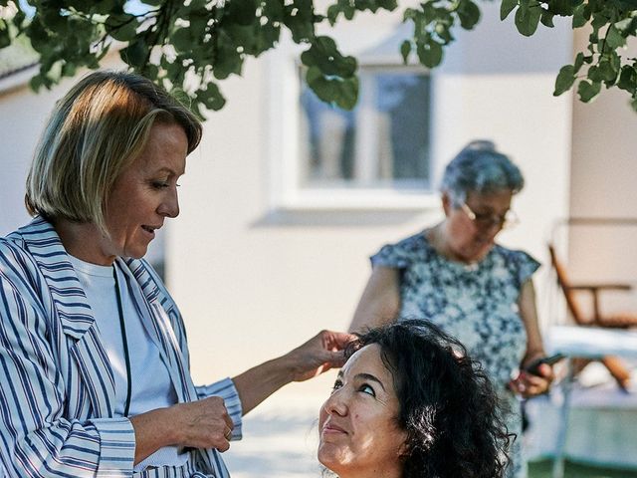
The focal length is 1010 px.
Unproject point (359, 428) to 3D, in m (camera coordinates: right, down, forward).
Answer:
(0.08, 0.38, 2.06)

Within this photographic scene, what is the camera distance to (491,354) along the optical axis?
3406 mm

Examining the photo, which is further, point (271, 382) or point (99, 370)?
point (271, 382)

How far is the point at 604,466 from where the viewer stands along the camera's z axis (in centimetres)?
635

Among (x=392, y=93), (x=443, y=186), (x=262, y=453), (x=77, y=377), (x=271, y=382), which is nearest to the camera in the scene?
(x=77, y=377)

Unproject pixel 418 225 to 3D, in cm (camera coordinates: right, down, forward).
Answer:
(81, -11, 824)

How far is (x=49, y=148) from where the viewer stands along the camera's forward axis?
6.33 ft

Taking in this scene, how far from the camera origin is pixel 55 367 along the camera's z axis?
5.88ft

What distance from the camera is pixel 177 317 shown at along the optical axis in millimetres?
2262

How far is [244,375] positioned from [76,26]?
1083 millimetres

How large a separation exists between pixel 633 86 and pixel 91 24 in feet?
4.76

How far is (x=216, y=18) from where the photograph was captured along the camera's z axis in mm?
2662

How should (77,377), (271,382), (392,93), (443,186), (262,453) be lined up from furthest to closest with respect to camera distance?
(392,93) > (262,453) > (443,186) > (271,382) > (77,377)

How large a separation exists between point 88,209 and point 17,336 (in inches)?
11.7

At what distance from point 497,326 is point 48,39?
171cm

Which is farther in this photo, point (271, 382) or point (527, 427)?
point (527, 427)

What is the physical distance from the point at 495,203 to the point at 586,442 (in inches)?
147

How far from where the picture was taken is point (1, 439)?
5.57ft

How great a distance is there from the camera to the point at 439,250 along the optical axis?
3443 mm

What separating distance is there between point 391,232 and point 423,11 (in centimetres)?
534

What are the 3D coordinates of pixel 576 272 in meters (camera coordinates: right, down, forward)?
(2.25, 0.29, 8.82)

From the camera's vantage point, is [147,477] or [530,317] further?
[530,317]

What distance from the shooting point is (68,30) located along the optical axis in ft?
9.03
